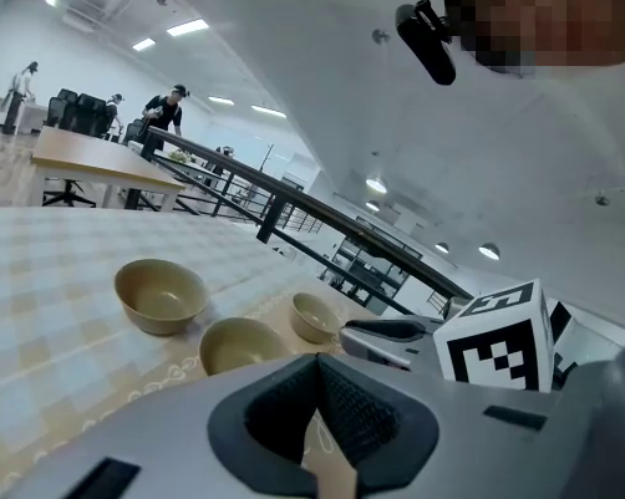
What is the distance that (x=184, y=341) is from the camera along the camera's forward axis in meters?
0.18

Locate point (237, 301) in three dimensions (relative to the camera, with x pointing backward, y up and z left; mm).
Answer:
(-313, -92, 134)

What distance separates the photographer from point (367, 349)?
16.0 centimetres

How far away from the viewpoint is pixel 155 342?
0.521ft

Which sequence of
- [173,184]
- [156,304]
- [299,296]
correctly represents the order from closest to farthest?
[156,304] → [299,296] → [173,184]

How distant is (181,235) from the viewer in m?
0.41

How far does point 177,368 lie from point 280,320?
0.653 ft

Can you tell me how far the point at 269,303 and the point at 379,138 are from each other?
4.13 metres

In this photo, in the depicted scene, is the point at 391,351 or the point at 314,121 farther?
the point at 314,121

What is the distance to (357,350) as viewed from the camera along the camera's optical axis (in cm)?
17.3

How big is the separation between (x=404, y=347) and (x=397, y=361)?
1.7 centimetres

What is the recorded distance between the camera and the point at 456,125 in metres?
2.09

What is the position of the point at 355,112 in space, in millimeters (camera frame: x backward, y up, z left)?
(-3014, 2522, -771)

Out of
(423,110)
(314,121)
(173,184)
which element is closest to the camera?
(173,184)

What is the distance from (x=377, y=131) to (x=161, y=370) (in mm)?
4179

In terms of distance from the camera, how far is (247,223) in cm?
342.7

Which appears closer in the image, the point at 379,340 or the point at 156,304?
the point at 379,340

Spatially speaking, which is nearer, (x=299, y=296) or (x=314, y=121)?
(x=299, y=296)

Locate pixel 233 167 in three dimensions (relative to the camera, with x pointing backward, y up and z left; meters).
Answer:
(-0.977, 0.466, 0.441)

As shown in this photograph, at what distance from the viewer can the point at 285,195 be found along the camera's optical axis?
90.1 centimetres

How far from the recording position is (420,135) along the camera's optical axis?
2.74 meters

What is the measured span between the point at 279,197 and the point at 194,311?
0.78 meters

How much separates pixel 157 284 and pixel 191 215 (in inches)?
17.07
